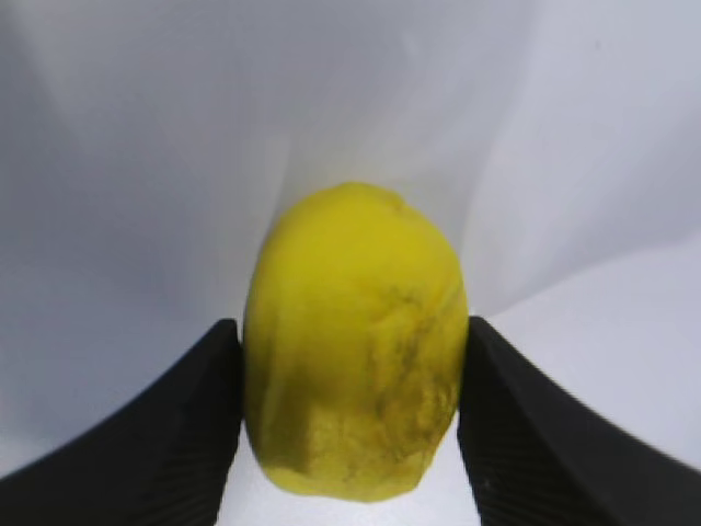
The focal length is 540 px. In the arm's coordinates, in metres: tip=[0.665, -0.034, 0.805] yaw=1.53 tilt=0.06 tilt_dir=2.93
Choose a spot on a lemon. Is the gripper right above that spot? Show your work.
Lemon: at (356, 345)
Going straight down, the gripper lands at: (347, 355)
Offset right in the picture ≈ 0.001 m
Offset up in the picture ≈ 0.015 m
Picture right, in the arm's axes = (cos(yaw), sin(yaw)) = (cos(1.53), sin(1.53)) = (0.041, 0.999)
Picture up, in the arm's axes = (-sin(yaw), cos(yaw)) = (-0.999, 0.041)
Move = offset right · picture right + offset up · picture up = 0.001 · (0.041, 0.999) + 0.015 · (-0.999, 0.041) = (-0.015, 0.002) m
Goal = tip + move = (0.665, -0.034) + (-0.015, 0.002) = (0.650, -0.032) m
Distance to move = √((-0.015)² + 0.002²) = 0.015 m
Lined up (within 0.02 m)? 0.015 < 0.02, so yes
